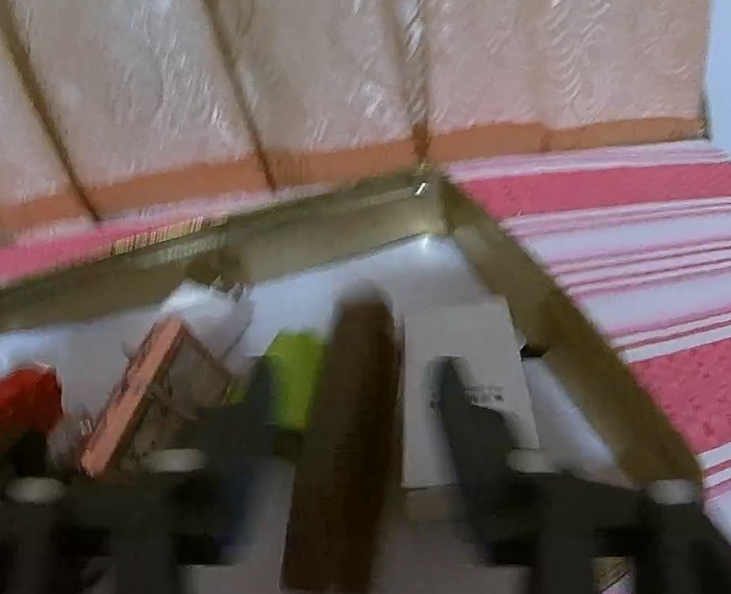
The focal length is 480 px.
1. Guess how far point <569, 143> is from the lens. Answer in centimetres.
Its depth is about 33.5cm.
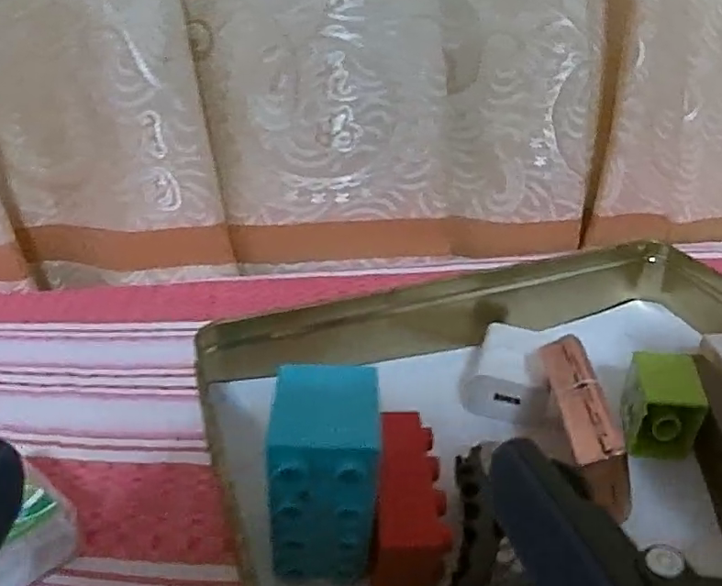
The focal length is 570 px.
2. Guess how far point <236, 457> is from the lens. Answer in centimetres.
Its depth is about 21.8cm.
